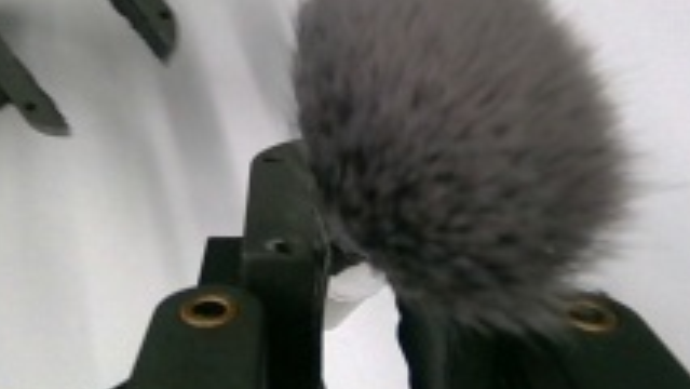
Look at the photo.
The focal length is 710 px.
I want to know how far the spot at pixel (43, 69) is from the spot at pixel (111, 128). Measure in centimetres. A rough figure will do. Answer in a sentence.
The 3D distance between the spot at pixel (43, 69) and the spot at pixel (111, 128) comes to 6 cm.

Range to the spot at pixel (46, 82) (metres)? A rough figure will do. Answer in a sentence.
Seen from the camera, the spot at pixel (46, 82) lies at a depth of 0.34 m.

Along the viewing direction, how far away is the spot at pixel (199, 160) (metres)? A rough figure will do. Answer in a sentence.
Measured from the camera, the spot at pixel (199, 160) is 0.29 m away.

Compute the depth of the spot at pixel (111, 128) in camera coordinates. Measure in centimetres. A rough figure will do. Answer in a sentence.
The spot at pixel (111, 128) sits 31 cm from the camera.

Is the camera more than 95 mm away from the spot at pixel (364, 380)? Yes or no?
yes

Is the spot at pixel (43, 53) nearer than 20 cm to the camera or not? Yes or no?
no

